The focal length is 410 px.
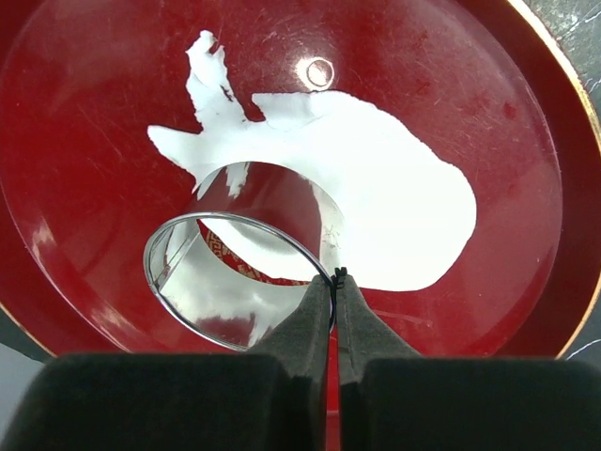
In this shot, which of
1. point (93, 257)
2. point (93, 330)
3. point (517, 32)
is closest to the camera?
point (517, 32)

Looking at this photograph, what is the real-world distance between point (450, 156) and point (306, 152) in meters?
0.061

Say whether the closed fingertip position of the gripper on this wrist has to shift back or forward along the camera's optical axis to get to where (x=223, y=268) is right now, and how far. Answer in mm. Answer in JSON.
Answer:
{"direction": "forward", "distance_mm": 40}

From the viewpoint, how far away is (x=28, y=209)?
0.225 meters

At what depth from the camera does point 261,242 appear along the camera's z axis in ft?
0.646

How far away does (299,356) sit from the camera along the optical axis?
0.247ft

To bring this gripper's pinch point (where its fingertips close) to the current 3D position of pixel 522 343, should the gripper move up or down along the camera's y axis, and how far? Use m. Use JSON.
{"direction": "down", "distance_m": 0.044}

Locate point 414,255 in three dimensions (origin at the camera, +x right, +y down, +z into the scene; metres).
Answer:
(0.056, 0.014, 0.193)

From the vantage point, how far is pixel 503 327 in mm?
212

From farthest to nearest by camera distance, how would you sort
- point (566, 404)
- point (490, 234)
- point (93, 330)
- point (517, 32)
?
point (93, 330) > point (490, 234) > point (517, 32) > point (566, 404)

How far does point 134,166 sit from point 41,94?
0.152 feet

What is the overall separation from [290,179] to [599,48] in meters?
0.122

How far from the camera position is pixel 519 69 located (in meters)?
0.141

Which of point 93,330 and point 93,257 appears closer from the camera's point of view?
point 93,257

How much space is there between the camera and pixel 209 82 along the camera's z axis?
0.168m

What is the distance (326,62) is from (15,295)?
20.9 cm

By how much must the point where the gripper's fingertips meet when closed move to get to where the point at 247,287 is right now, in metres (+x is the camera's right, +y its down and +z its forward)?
(-0.031, 0.009, 0.041)

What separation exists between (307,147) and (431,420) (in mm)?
153

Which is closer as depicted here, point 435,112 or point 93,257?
point 435,112

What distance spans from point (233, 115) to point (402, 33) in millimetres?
75

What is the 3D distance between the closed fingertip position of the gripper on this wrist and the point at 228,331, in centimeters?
4.6

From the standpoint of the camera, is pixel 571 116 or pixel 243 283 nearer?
pixel 571 116

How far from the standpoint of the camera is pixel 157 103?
0.178 m

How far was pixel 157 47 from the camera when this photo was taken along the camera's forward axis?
0.540ft

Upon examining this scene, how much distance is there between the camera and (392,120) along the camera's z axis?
16.2cm

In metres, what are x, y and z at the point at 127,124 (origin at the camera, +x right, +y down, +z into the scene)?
(-0.075, -0.044, 0.186)

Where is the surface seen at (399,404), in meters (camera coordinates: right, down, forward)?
(0.008, 0.014, 0.031)
